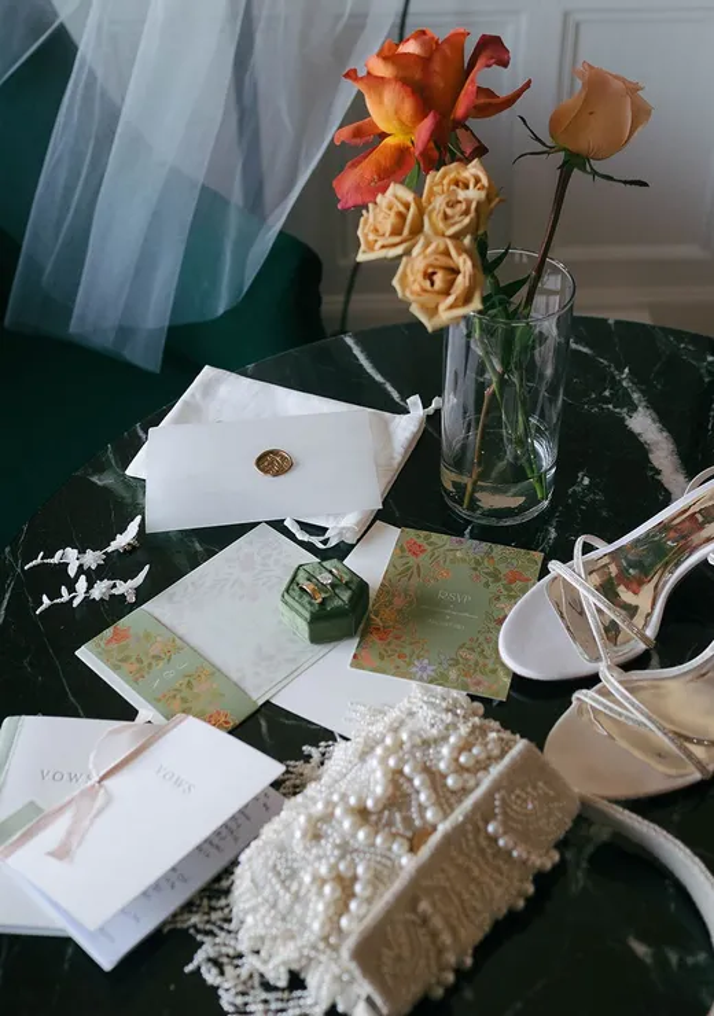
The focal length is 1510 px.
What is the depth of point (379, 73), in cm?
83.4
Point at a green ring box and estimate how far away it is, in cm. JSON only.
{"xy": [331, 606], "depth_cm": 91.4}
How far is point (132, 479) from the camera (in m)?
1.047
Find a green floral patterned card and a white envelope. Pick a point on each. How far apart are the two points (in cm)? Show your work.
Green floral patterned card: pixel (445, 611), depth ≈ 94.5 cm
White envelope: pixel (242, 489), depth ≈ 101.9 cm
Offset across the image ≈ 15.4 cm
Depth offset = 101.9 - 94.5 = 7.4 cm
Straight-line distance = √(offset across the image² + depth offset²) = √(15.4² + 7.4²) = 17.1 cm
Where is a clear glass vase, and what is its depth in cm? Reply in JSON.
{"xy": [507, 401], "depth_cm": 95.9}
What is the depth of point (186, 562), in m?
0.985
